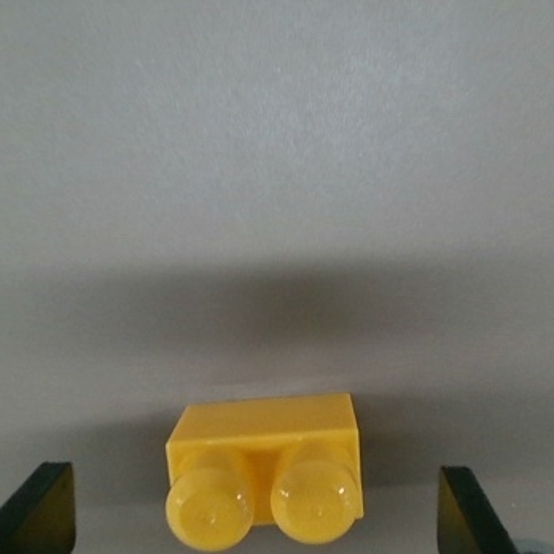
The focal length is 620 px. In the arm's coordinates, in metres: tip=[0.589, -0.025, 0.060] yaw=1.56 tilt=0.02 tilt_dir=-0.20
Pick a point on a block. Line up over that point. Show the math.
Block: at (266, 460)
Where the gripper would land: (267, 416)
Error right in the image ≈ -0.001 m
Error up in the image ≈ -0.011 m
Image right, in the arm's axes = (cos(yaw), sin(yaw)) = (cos(1.56), sin(1.56)) = (0.011, 1.000)
Image up, in the arm's axes = (-sin(yaw), cos(yaw)) = (-1.000, 0.011)
Move = error right × image right + error up × image up = -0.001 × (0.011, 1.000) + (-0.011) × (-1.000, 0.011) = (0.011, -0.001) m
Goal = tip + move = (0.589, -0.025) + (0.011, -0.001) = (0.600, -0.026) m
Length of the move = √(0.011² + (-0.001)²) = 0.011 m
Already lined up (within 0.02 m)? 0.011 < 0.02, so yes
